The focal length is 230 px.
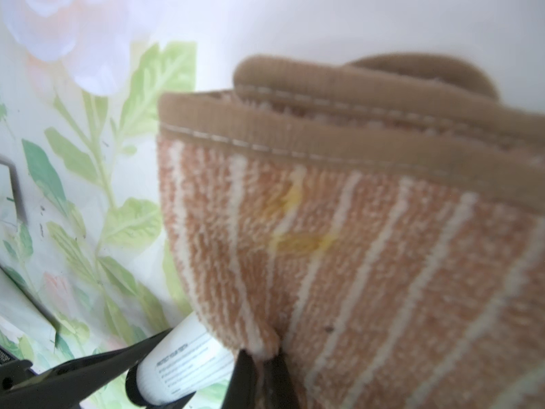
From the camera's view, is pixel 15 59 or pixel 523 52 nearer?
pixel 523 52

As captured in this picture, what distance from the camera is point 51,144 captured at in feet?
0.449

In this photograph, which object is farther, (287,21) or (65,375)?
(65,375)

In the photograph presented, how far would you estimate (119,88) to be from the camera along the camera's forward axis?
0.356ft

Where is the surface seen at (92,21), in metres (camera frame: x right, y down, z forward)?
(-0.084, -0.079, 0.103)

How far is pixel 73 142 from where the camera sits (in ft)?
0.426

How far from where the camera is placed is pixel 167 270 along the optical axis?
0.438ft

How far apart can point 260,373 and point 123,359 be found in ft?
0.337

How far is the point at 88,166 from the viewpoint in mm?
131

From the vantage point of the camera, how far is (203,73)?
0.306ft

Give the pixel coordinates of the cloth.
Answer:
[398, 265]

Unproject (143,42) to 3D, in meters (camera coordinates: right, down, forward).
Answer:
(-0.057, -0.066, 0.098)

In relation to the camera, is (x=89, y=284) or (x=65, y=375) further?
(x=89, y=284)

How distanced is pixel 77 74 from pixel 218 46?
85 mm

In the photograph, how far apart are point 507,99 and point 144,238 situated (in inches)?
6.37

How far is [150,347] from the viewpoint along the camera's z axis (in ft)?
0.440

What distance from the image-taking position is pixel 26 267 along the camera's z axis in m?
0.200

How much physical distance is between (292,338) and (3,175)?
0.745ft
